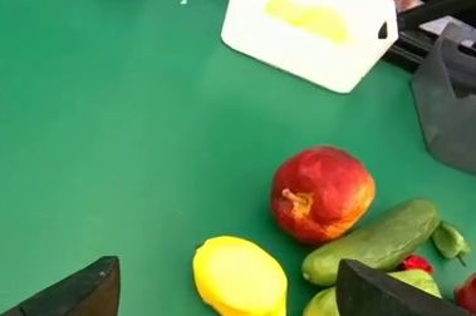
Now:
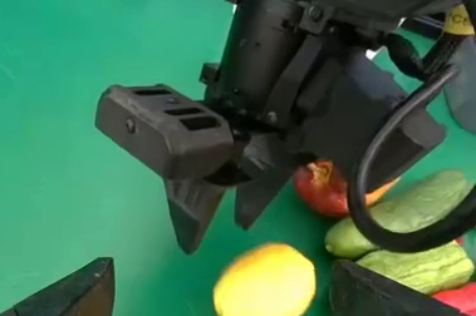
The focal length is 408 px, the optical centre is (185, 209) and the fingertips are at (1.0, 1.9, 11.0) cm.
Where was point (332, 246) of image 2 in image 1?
[309, 274]
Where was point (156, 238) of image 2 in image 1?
[138, 257]
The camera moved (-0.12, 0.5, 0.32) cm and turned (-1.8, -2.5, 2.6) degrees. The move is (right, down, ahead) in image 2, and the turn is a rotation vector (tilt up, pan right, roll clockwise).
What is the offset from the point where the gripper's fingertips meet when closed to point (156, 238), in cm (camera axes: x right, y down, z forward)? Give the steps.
Match in image 1: (138, 257)
Lens distortion: small
Without the rotation = (138, 257) rotated by (1.8, 2.5, -2.6) degrees = (158, 246)
Parallax in y = 246 - 238 = 8 px, too small to triangulate
Depth: about 29.3 cm
Right of the camera = (x - centre x) * depth / focal length = (156 - 185) * 29.3 / 408 = -2.1 cm
Down from the camera = (y - centre y) * depth / focal length = (238 - 209) * 29.3 / 408 = 2.1 cm
From the fingertips = (right, down, depth) - fingertips = (-2.1, 2.1, 29.3) - (1.0, 1.9, 11.0) = (-3.1, 0.2, 18.3) cm
Would closing now pinch that exact spot? no
